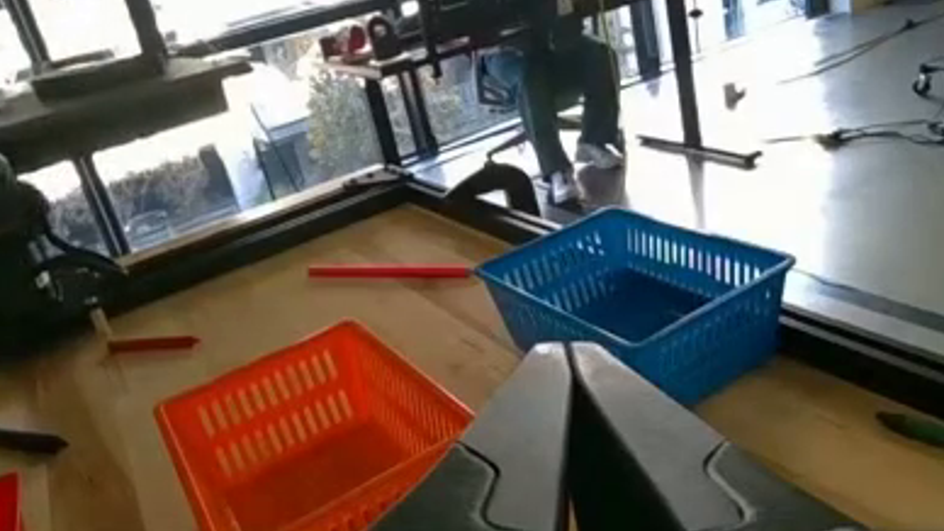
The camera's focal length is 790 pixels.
- distance, fingertips to the dark green pencil: 0.300 m
- the orange bin located at 307,437 alignment move from the tool axis: 0.118 m left; 0.198 m down
- remaining fingertip advance to the orange bin located at 307,437: 0.272 m
